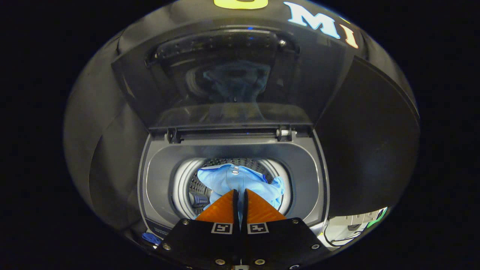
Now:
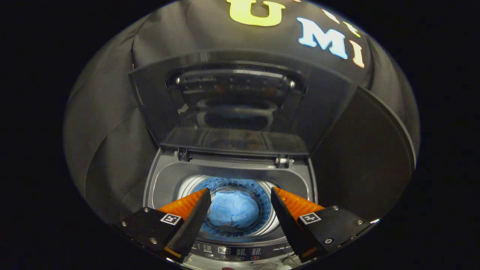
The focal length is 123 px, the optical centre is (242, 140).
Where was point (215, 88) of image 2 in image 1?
[197, 56]
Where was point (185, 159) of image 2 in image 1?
[176, 141]
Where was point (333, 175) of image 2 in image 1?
[342, 148]
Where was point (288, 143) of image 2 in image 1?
[288, 113]
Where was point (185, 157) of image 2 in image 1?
[175, 139]
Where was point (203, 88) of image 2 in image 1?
[185, 59]
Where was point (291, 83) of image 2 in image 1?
[282, 41]
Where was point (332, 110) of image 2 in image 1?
[332, 74]
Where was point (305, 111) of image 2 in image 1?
[303, 74]
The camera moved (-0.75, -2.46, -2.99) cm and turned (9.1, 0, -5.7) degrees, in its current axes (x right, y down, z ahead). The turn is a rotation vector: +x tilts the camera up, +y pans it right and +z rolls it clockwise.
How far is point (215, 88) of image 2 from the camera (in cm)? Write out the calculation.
Same point in image 1: (197, 56)
Lens distortion: too large to triangulate
Estimated depth ≈ 16.8 cm
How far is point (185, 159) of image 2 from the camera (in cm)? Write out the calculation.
Same point in image 1: (176, 141)
Lens distortion: too large to triangulate
Estimated depth ≈ 27.4 cm
